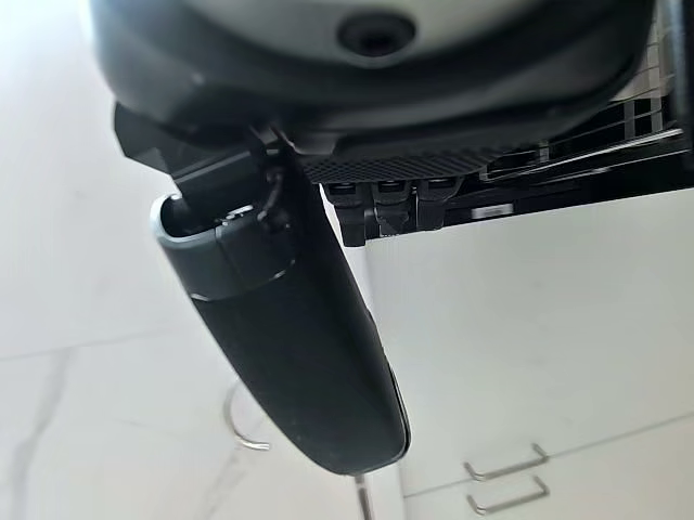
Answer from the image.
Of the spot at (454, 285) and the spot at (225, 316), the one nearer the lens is the spot at (225, 316).
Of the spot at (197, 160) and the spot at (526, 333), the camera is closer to the spot at (197, 160).
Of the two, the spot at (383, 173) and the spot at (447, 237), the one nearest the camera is the spot at (383, 173).
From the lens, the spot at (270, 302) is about 0.068 m away.
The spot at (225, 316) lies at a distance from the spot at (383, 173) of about 0.049 m.
